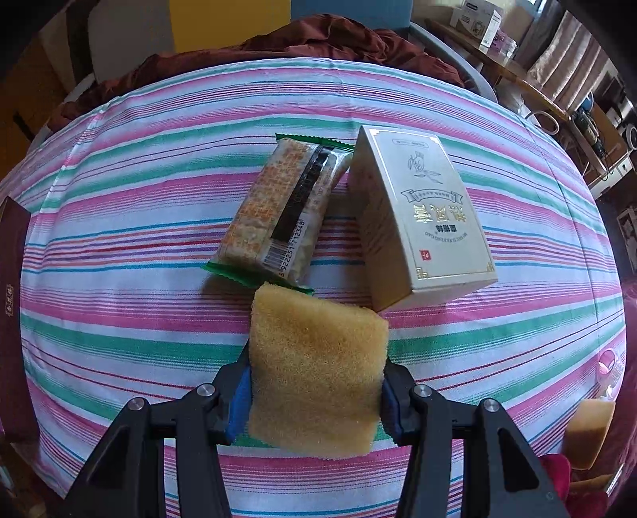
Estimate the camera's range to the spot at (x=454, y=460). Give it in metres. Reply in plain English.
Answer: About 0.102 meters.
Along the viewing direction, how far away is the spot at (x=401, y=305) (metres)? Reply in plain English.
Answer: Somewhere near 0.113 meters.
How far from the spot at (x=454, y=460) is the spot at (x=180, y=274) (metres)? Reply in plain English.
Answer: It's about 0.205 meters.
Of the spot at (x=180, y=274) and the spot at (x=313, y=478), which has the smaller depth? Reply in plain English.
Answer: I'd say the spot at (x=313, y=478).
